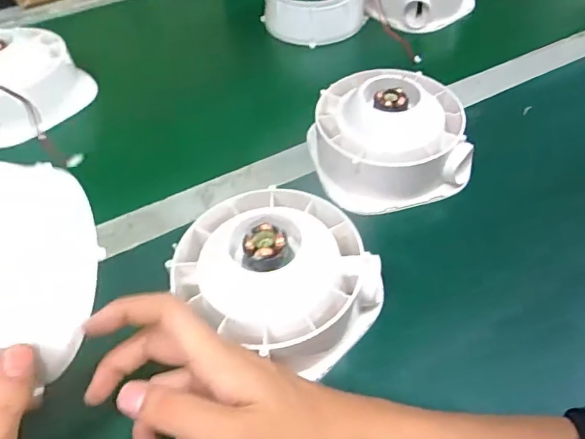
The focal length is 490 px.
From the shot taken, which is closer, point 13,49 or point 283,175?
point 283,175

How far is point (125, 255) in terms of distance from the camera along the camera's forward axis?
1.338 ft

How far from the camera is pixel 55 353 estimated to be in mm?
264

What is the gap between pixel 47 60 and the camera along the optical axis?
528 millimetres

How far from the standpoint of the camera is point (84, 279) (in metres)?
0.267

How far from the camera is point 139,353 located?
0.967ft

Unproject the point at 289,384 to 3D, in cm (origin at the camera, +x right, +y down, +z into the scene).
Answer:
(-0.1, 8.9, 26.4)

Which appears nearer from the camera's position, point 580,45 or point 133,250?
point 133,250

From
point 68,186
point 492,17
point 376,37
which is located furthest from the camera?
point 492,17

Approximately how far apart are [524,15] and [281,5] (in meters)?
0.501

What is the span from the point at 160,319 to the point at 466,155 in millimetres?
279

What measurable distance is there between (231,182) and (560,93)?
35.4 cm

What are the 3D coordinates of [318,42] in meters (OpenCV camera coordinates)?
(0.034, -0.215, 0.594)

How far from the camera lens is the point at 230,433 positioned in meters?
0.236

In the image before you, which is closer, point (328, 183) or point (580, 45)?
point (328, 183)

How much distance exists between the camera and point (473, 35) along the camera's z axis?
911mm

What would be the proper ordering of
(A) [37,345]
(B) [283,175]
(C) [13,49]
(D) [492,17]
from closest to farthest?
1. (A) [37,345]
2. (B) [283,175]
3. (C) [13,49]
4. (D) [492,17]

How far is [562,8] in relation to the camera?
77.9cm

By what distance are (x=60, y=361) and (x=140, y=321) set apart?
4.8 centimetres

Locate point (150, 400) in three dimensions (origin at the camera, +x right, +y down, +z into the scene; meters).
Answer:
(-0.067, 0.087, 0.241)

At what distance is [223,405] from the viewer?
24.3 centimetres

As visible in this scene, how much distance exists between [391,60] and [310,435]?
522 mm

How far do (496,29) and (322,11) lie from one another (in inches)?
18.40
